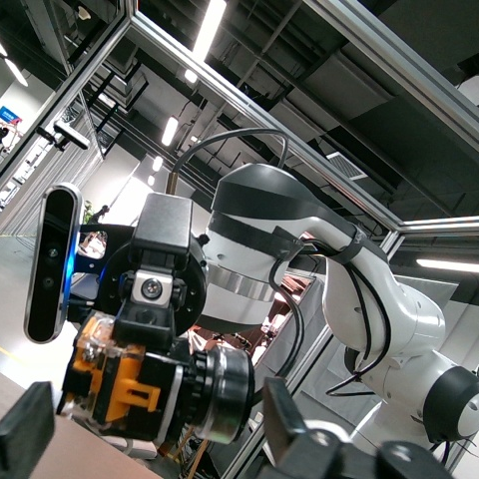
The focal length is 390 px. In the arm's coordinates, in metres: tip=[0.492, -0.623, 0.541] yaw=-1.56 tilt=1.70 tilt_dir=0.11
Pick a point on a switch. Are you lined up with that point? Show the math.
Switch: pixel (124, 387)
Going straight down, the gripper lands at: (160, 390)
Gap right in the image ≈ -0.014 m
Gap up in the image ≈ -0.022 m
Image right, in the arm's axes = (cos(yaw), sin(yaw)) = (cos(-1.56), sin(-1.56)) = (0.011, -1.000)
Image up, in the arm's axes = (-sin(yaw), cos(yaw)) = (1.000, 0.011)
Move = gap right × image right + gap up × image up = -0.014 × (0.011, -1.000) + (-0.022) × (1.000, 0.011) = (-0.022, 0.014) m
Goal = tip + move = (0.492, -0.623) + (-0.022, 0.014) = (0.470, -0.609) m
Length of the move = √((-0.022)² + 0.014²) = 0.026 m
Lined up (within 0.02 m)? 0.026 ≥ 0.02, so no
